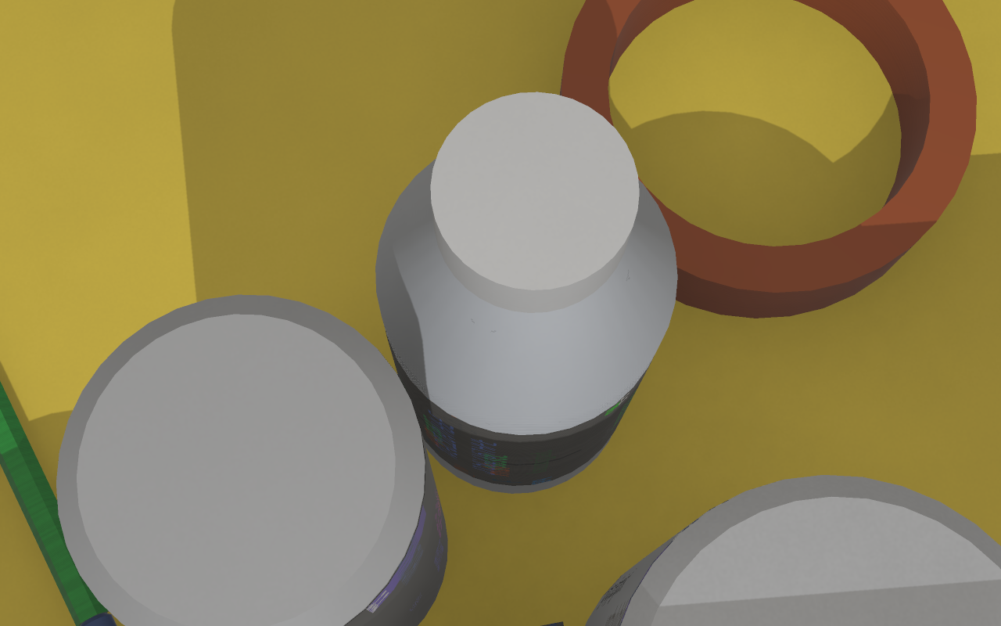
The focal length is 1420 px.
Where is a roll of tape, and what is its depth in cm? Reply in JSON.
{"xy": [855, 255], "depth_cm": 32.4}
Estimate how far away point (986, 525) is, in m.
0.333
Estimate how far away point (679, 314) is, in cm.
34.5
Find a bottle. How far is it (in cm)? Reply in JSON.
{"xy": [525, 291], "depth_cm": 20.1}
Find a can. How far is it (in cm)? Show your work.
Pixel: (251, 475)
Endpoints: (59, 460), (428, 460)
Size in pixels = 428 − 59 = 369 px
True size ≈ 5.3 cm
Depth = focal length × true size / size in pixels = 1420 × 5.3 / 369 = 20.4 cm
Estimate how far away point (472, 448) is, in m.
0.278
